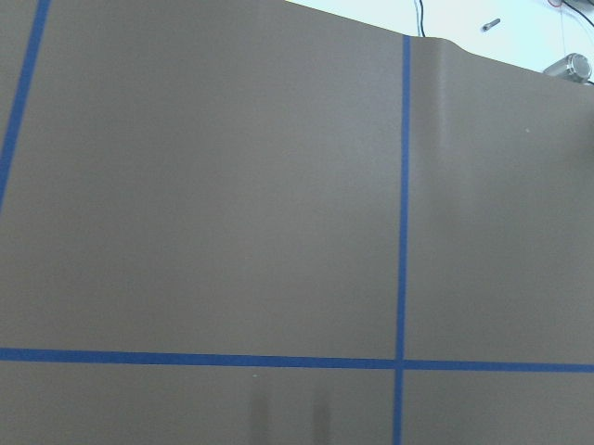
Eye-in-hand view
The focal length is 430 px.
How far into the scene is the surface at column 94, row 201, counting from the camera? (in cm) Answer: 39.9 cm
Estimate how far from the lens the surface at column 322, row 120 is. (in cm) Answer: 48.8 cm
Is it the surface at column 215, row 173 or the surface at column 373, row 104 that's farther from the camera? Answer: the surface at column 373, row 104
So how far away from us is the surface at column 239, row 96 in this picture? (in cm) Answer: 46.2 cm
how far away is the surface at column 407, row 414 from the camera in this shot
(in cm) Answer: 45.6 cm
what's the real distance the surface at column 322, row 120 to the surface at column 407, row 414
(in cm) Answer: 33.2 cm
